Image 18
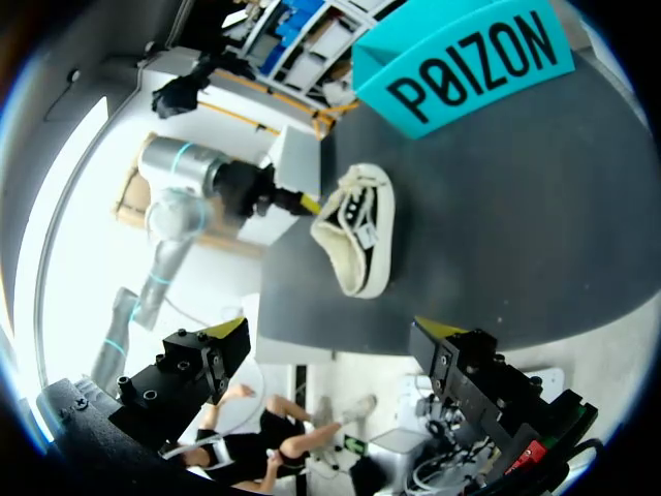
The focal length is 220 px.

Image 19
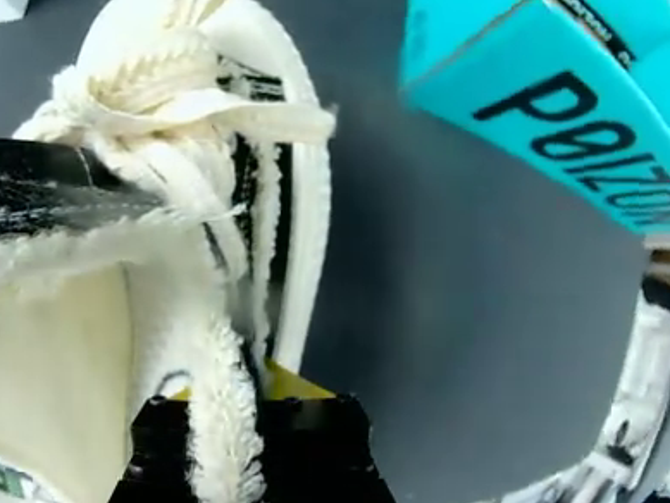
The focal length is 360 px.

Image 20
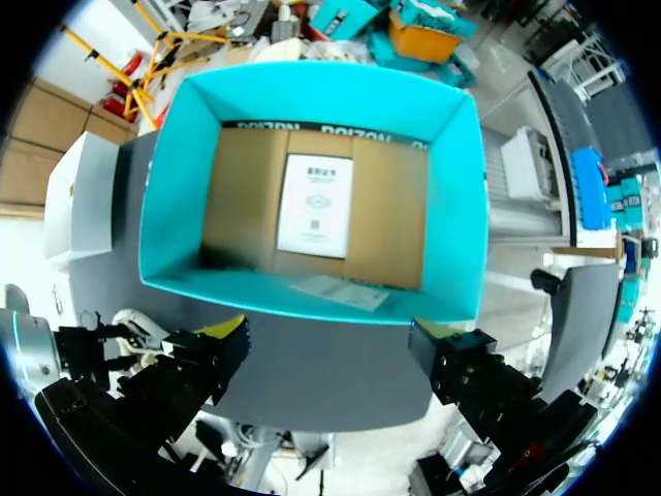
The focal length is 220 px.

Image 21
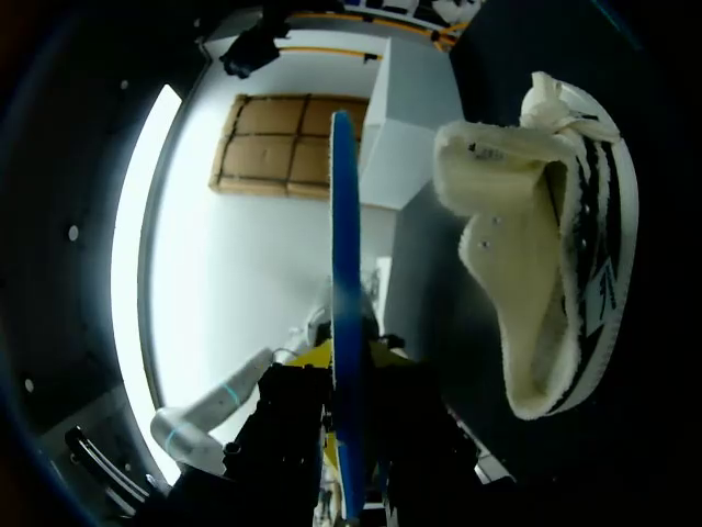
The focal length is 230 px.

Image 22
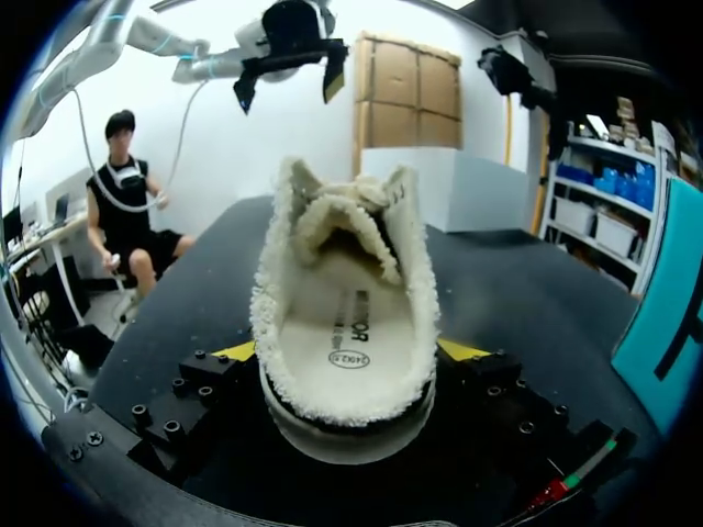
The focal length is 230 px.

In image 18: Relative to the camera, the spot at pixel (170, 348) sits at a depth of 6.1 centimeters.
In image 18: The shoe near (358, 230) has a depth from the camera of 33.5 centimeters.
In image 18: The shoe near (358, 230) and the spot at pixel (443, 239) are 12.9 centimeters apart.
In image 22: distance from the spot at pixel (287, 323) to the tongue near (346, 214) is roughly 6.7 centimeters
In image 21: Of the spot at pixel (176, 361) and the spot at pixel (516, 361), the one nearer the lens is the spot at pixel (516, 361).
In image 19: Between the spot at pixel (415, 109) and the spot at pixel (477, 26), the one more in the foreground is the spot at pixel (477, 26).
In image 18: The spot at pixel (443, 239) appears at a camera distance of 28.1 centimeters.
